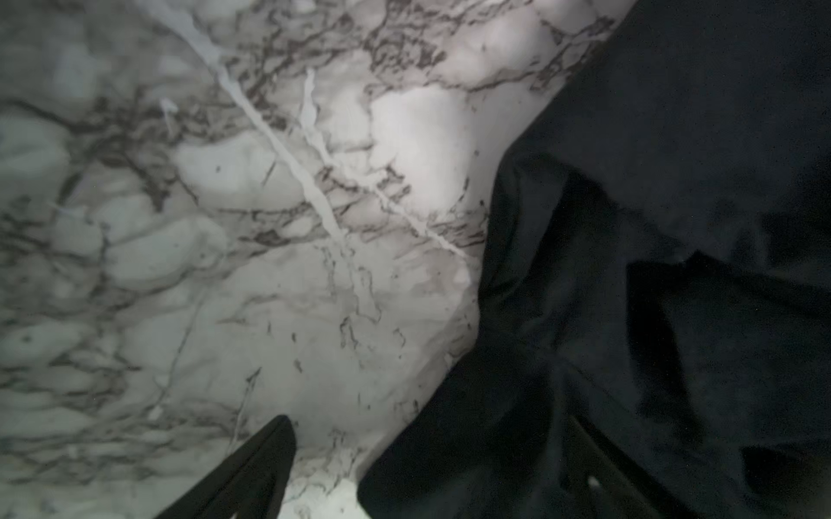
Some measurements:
Which direction along each gripper axis, and how far, to get the fingertips on the black cloth @ (604, 298)? A rough figure will do.
=> 7 cm right; 3 cm up; 3 cm forward.
